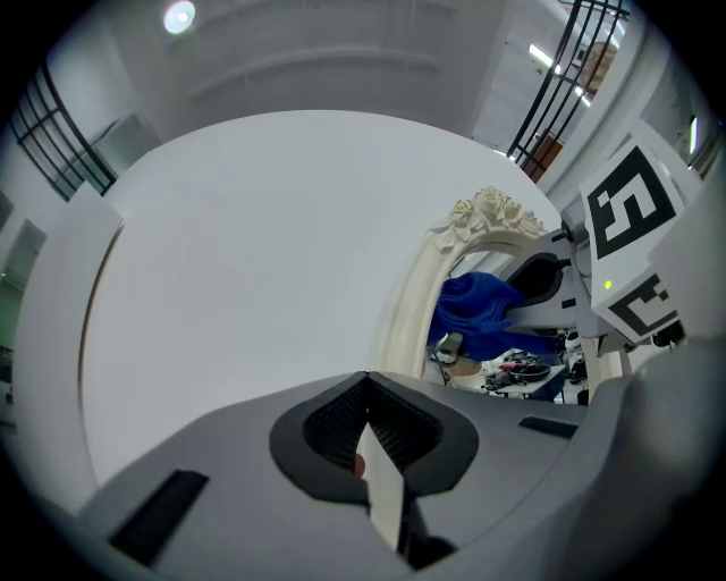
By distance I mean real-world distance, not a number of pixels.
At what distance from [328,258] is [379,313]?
8.6 centimetres

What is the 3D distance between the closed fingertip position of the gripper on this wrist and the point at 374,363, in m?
0.041

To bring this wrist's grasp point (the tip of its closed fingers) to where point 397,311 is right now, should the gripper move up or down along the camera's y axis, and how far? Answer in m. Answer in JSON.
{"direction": "up", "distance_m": 0.030}

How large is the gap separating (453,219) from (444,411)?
22.6 cm

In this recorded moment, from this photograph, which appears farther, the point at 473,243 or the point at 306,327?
the point at 473,243

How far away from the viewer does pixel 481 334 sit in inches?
5.32

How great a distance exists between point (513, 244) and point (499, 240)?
0.042 meters

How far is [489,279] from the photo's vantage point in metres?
0.140

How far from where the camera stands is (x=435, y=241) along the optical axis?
0.200 metres

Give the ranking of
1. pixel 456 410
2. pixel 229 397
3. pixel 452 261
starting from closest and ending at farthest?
pixel 456 410, pixel 229 397, pixel 452 261

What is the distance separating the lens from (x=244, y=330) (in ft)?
0.507

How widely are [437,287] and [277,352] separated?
17.7 centimetres

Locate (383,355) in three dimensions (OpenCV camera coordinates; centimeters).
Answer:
(1.7, 6.2, 15.0)

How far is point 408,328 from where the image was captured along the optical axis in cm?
16.0

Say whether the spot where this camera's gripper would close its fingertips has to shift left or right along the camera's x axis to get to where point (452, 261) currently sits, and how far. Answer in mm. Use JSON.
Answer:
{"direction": "right", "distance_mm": 98}

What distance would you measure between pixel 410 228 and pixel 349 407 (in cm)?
20.7

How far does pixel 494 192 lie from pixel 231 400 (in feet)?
1.500

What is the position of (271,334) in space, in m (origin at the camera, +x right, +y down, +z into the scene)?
(-0.093, 0.046, 0.155)

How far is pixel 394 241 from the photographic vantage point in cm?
20.5

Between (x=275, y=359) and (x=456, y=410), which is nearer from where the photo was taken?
(x=456, y=410)

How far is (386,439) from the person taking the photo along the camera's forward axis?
0.083 m

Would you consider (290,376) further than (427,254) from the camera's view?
No

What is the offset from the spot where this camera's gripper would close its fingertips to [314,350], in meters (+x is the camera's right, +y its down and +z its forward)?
(-0.055, 0.005, 0.042)

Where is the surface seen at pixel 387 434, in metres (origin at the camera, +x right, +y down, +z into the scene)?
(0.013, 0.086, 0.082)

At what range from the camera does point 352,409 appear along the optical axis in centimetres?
8.4

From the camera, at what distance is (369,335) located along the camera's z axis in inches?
6.28

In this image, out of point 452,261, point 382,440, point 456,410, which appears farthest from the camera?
point 452,261
